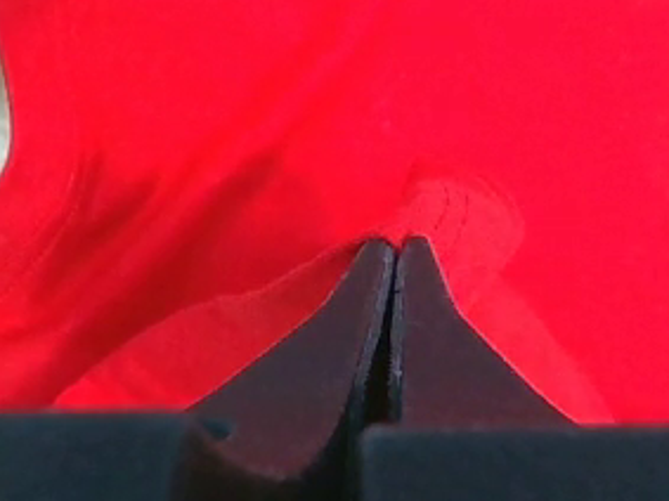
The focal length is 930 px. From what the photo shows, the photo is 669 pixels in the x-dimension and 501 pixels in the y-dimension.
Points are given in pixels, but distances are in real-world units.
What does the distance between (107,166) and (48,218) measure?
0.026m

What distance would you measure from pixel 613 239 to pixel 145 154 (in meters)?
0.182

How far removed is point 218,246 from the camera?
0.324 meters

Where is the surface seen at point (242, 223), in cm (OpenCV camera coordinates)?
(-3.1, -1.0, 32.6)

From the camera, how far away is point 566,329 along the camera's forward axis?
1.174ft

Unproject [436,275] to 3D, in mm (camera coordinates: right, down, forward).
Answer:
(14, 3, 126)

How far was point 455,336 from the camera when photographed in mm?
101

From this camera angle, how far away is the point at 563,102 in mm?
357

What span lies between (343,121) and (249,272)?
6.3 cm

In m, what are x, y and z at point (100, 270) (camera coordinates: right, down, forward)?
(-0.075, 0.006, 0.312)

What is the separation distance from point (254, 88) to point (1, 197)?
90mm

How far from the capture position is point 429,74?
1.128 ft

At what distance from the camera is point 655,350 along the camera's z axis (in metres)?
0.367

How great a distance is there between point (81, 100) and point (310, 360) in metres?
0.233

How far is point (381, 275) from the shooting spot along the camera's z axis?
0.413 feet

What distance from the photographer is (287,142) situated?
33.0 cm

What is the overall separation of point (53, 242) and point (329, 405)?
236mm

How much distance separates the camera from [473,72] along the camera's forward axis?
0.348 m
